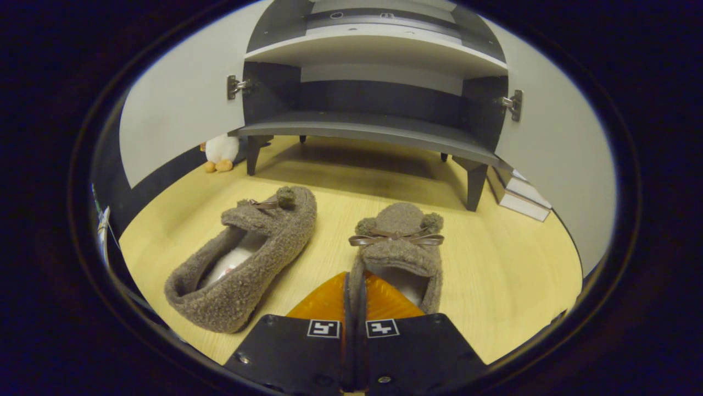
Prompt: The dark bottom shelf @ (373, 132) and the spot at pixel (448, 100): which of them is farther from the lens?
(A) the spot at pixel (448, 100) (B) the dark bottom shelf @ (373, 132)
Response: A

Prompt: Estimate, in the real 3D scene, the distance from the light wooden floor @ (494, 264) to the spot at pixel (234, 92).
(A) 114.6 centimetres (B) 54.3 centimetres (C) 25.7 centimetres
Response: B

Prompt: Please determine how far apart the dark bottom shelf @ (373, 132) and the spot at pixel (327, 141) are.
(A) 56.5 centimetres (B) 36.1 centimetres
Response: B

